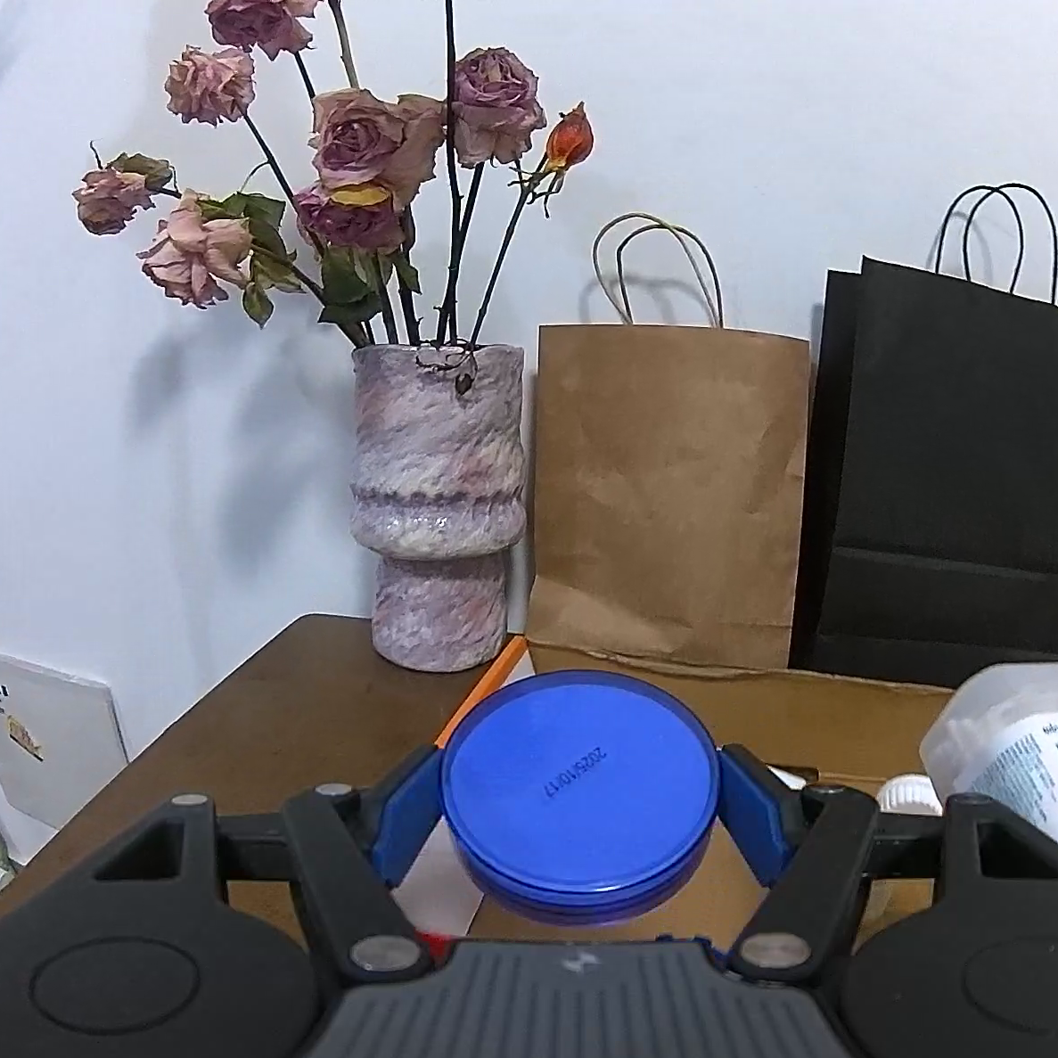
### Quick check: the round blue lidded jar near (578, 793) wider than 30 millimeters? (yes/no)
yes

### How far apart are the brown counter near (292, 704) and the black paper bag near (979, 481) in real space, point to point?
Measured point to point, the brown counter near (292, 704) and the black paper bag near (979, 481) are 506 millimeters apart.

### How far apart are the brown paper bag near (667, 499) and the round blue lidded jar near (578, 793) in real space, point to point?
Measured in 3D, the distance from the brown paper bag near (667, 499) to the round blue lidded jar near (578, 793) is 362 millimeters.

